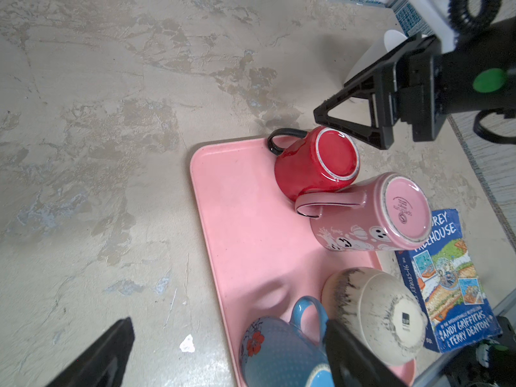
Input: Horizontally, is the gripper to the left or right of the handle located at (284,131) in the frame?
A) right
B) left
Output: B)
Input: As the picture shows it, must the blue mug located at (280,359) be moved right or left so that it lines up with the unmoving gripper?
A) right
B) left
Output: B)
Input: In terms of distance from the camera, is the blue mug located at (280,359) closer or farther than the handle located at (284,131)?
A) closer
B) farther
Output: A)
Input: Judging by the image, which way, down or up, should the handle located at (284,131) go to reach the blue mug located at (280,359)?
A) down
B) up
Output: A)
